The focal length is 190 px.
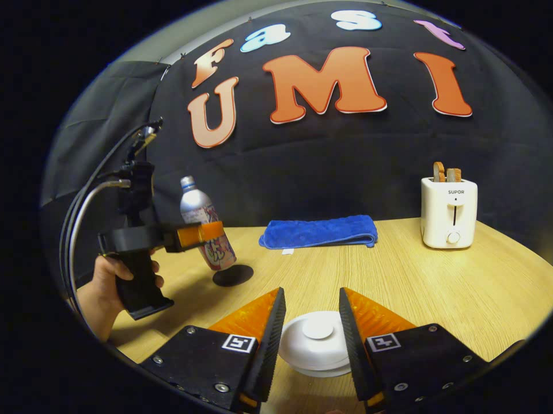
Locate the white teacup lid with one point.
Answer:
(317, 342)

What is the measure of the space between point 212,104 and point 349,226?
762mm

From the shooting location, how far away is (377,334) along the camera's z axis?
5.9 centimetres

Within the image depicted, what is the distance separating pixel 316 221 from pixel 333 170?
0.20 metres

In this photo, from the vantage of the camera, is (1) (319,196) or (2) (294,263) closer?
(2) (294,263)

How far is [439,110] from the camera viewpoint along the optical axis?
296mm

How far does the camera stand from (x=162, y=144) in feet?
2.80

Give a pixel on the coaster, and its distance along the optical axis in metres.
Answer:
(233, 275), 0.390 metres

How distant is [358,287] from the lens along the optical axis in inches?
10.26

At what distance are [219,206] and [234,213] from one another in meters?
0.09

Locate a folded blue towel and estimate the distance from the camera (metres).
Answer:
[319,232], 0.509 metres

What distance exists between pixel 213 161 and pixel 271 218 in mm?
360

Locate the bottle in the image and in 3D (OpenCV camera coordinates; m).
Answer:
(199, 210), at (-0.132, 0.006, 0.290)

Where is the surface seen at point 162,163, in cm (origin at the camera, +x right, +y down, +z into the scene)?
(-68.2, -28.4, 89.0)

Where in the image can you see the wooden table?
[458,287]

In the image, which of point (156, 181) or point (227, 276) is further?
point (156, 181)

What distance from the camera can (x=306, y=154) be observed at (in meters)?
0.55

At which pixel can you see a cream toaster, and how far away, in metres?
(449, 213), 0.238 metres

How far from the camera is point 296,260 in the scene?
0.41m

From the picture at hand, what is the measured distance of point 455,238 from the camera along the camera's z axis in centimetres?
22.8

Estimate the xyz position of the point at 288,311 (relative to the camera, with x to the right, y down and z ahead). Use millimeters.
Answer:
(12, 184, 242)

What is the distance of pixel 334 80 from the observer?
1.347ft

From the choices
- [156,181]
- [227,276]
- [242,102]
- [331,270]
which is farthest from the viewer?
[156,181]
